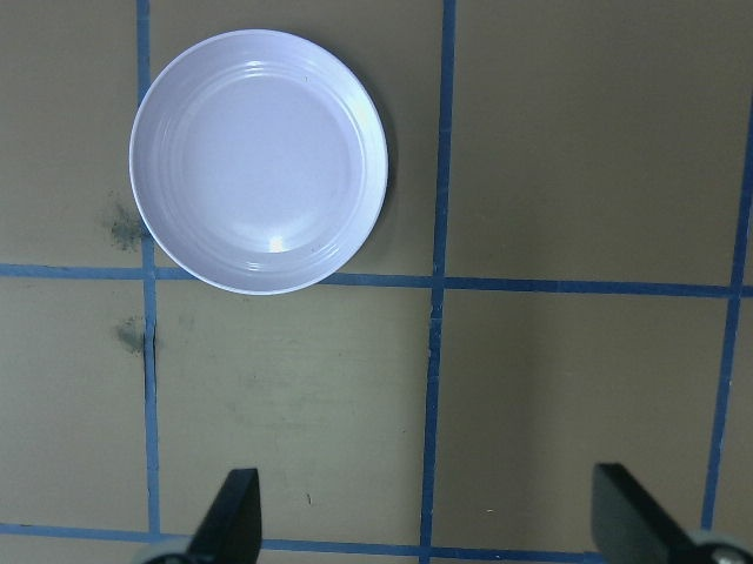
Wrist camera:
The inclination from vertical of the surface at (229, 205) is 88 degrees.
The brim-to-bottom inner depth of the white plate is 2.2cm.
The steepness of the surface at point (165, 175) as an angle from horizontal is 32 degrees.
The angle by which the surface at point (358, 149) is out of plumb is 64 degrees.
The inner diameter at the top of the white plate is 18.7cm.
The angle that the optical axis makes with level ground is 82 degrees.
